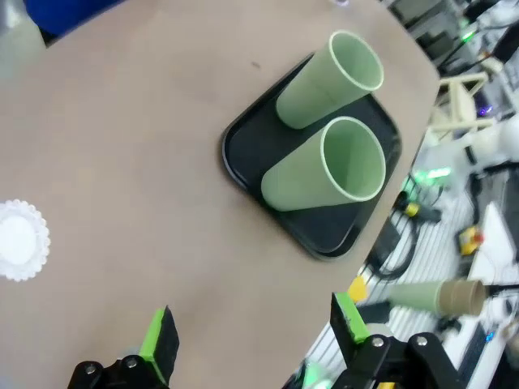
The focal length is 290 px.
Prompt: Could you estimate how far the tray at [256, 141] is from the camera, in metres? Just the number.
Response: 0.397

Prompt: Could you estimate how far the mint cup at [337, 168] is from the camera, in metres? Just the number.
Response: 0.333

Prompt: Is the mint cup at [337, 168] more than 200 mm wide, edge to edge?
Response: no

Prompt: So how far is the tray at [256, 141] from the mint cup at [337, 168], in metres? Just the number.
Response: 0.122

